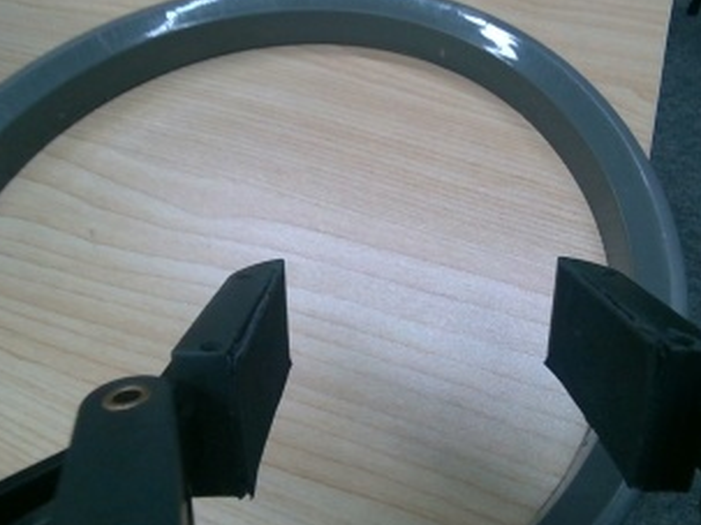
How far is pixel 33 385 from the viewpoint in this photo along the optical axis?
0.16 meters

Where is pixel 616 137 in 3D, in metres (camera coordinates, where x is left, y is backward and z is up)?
(-0.087, -0.159, 0.041)

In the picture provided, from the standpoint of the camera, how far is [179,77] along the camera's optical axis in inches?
9.02

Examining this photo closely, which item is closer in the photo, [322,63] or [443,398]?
[443,398]

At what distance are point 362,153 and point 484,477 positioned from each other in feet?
0.40

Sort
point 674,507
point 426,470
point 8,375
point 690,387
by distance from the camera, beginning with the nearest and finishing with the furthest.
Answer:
point 690,387 < point 426,470 < point 8,375 < point 674,507

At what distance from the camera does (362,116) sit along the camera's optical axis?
8.06 inches

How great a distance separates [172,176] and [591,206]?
0.508 feet

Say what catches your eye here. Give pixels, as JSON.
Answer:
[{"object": "grey ring", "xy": [352, 24]}]

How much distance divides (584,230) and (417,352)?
0.07m

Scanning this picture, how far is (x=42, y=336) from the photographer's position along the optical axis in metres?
0.17

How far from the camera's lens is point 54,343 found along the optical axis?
165 mm

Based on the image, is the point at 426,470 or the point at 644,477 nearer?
the point at 644,477

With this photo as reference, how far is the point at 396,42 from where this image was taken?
219 mm

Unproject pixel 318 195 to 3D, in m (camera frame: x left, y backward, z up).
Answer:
(0.012, -0.185, 0.025)

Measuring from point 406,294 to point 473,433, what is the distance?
47 mm

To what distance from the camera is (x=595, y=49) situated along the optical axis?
0.698 feet

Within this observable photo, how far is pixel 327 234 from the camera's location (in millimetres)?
176
